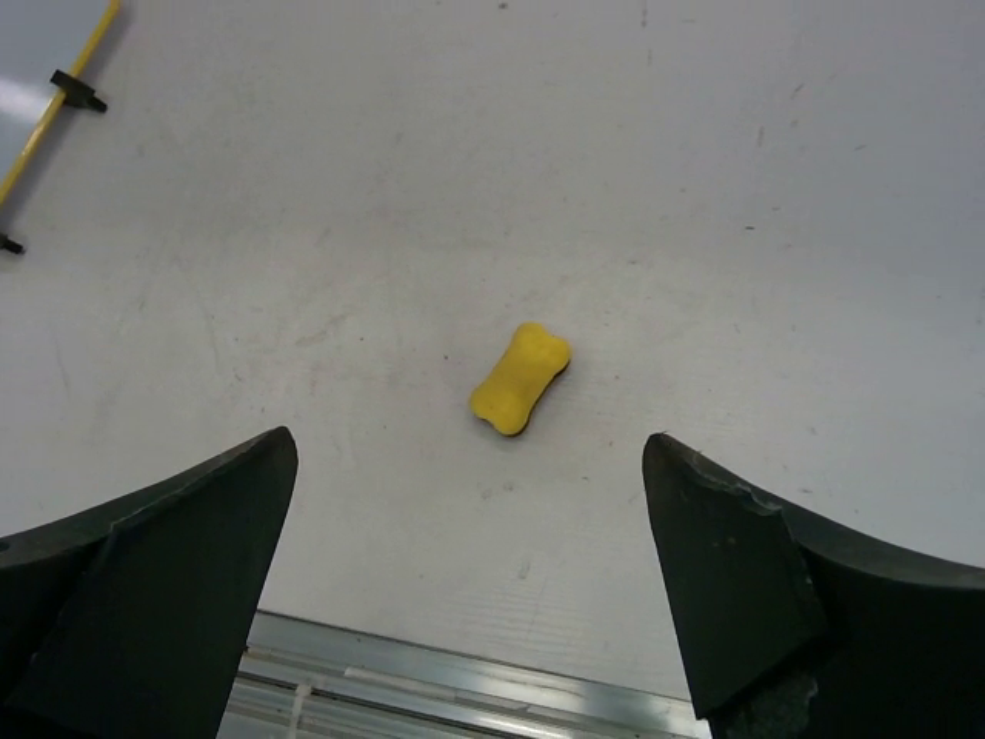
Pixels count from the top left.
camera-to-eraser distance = 386 millimeters.
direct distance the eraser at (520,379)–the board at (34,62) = 499 millimeters.
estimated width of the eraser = 35 millimeters.
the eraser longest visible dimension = 71 millimeters.
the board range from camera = 504 millimeters.
